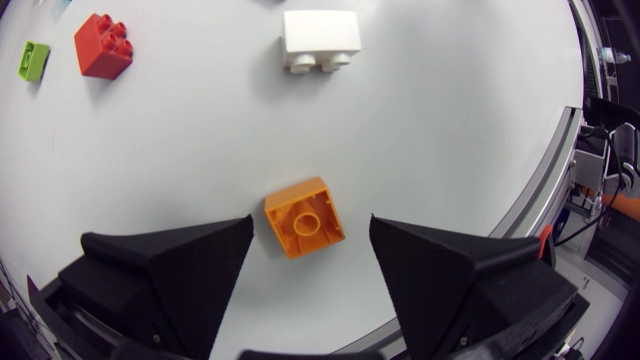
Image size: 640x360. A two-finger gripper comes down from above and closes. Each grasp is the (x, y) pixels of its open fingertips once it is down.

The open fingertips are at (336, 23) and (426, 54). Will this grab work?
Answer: No

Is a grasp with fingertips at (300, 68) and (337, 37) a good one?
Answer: No

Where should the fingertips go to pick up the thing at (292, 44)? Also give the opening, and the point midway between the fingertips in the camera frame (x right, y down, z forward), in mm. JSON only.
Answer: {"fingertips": [[257, 34], [366, 58]], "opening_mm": 57, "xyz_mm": [2, -60, 103]}

